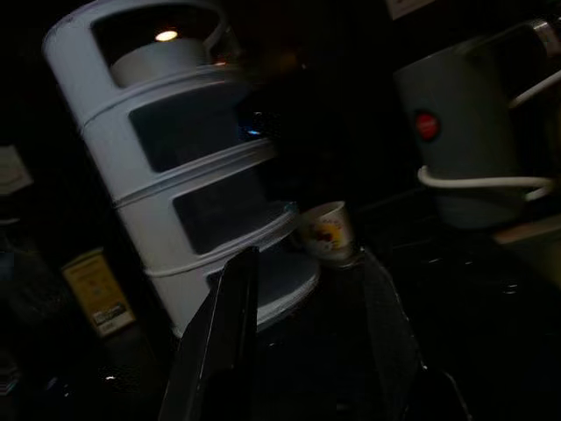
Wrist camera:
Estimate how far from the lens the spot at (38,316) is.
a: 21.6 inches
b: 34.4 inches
a

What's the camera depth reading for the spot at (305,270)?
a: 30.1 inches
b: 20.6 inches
b

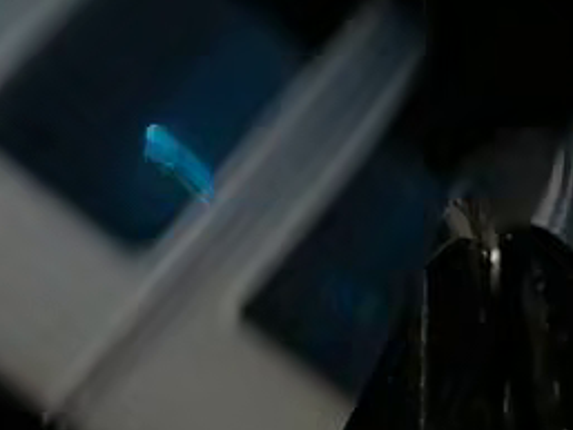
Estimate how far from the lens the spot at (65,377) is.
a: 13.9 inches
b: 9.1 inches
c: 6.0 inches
a

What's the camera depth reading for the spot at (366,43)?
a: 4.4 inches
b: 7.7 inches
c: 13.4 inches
c

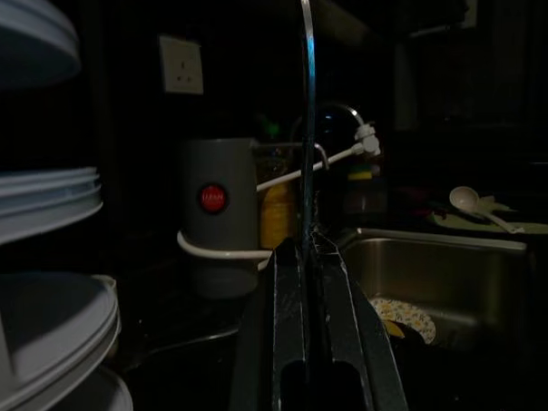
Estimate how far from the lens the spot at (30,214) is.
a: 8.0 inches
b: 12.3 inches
a

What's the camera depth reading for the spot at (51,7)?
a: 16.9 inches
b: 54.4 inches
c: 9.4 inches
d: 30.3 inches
c

